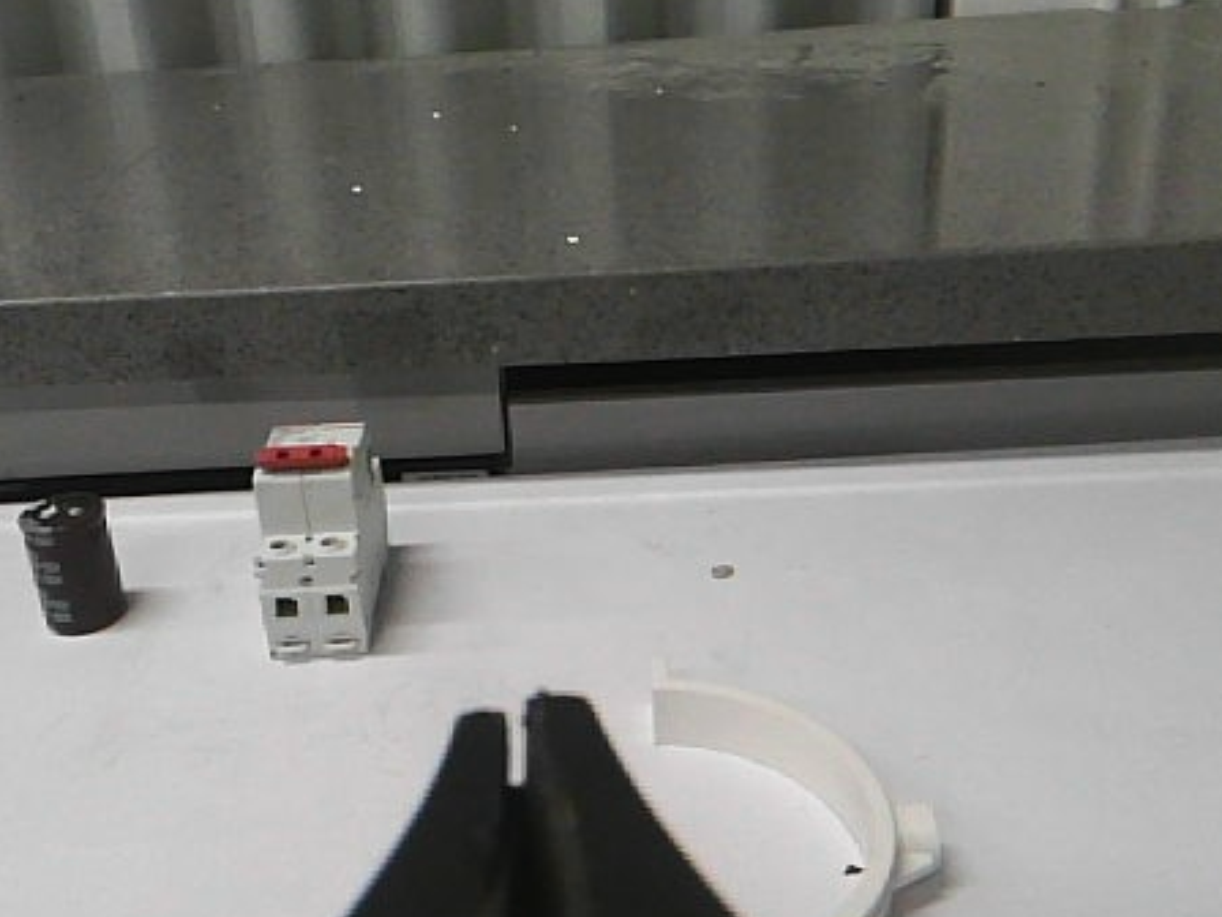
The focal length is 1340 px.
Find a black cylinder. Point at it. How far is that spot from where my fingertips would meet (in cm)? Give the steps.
Where the fingertips would meet: at (546, 809), depth ≈ 11.7 cm
Black cylinder: at (72, 566), depth ≈ 49.5 cm
Ahead = object depth - fingertip depth = 49.5 - 11.7 = 37.8 cm
Right of the fingertips ≈ -16.4 cm
Down from the fingertips ≈ 1.4 cm
Straight-line distance = √(ahead² + right² + down²) = √(37.8² + (-16.4)² + 1.4²) = 41.2 cm
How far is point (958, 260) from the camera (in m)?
0.535
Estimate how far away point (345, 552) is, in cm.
46.1
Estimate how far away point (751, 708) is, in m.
0.408
